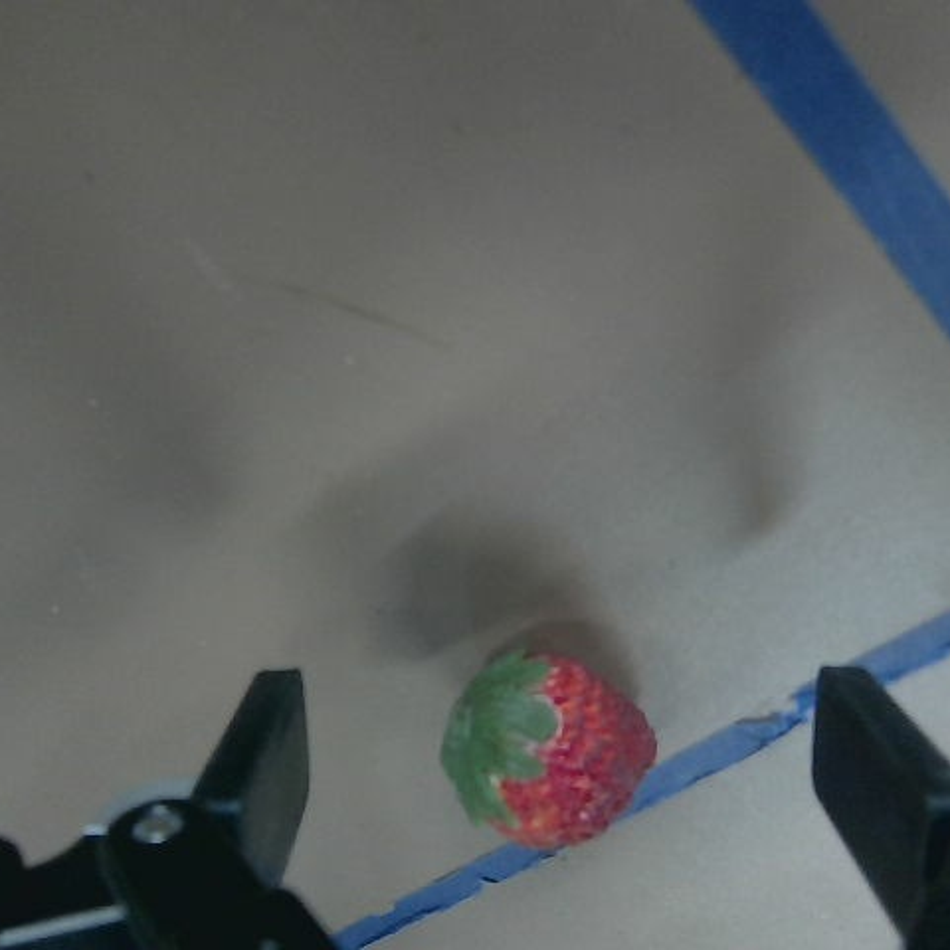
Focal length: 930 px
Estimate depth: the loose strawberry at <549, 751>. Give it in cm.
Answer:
14.6cm.
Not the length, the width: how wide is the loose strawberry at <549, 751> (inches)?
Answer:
1.3in.
